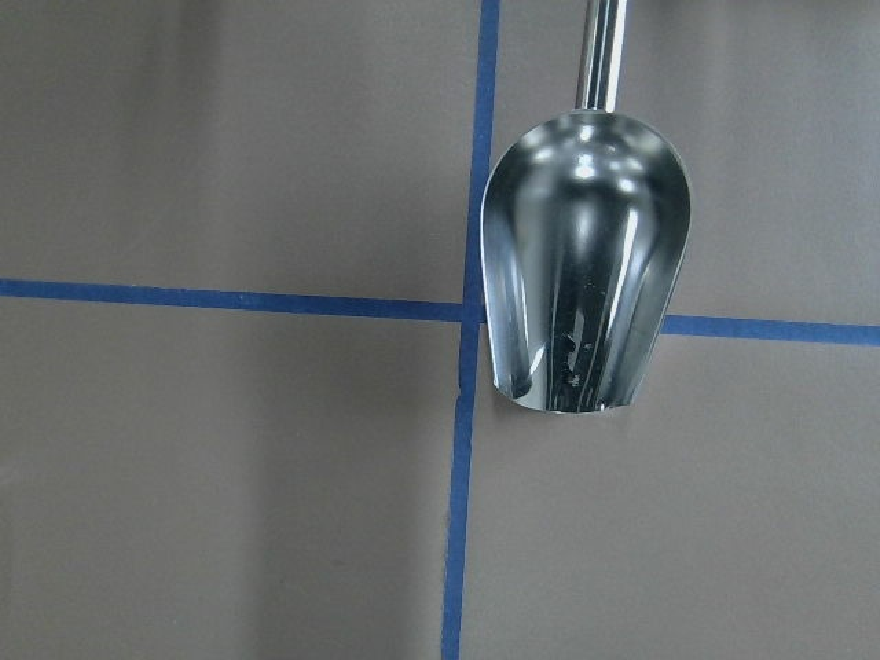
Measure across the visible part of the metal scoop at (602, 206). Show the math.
True size ≈ 9.5 cm
Opposite edges: (481, 206), (690, 206)
Size in the image = 690 − 481 = 209 px
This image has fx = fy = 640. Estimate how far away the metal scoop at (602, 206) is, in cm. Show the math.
Depth = focal length × true size / size in the image = 640 × 9.5 / 209 = 29.1 cm
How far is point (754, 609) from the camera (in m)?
0.325
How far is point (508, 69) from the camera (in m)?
0.340
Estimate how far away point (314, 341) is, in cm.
34.6
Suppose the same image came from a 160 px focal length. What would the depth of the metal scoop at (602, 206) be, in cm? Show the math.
Depth = focal length × true size / size in the image = 160 × 9.5 / 209 = 7.3 cm
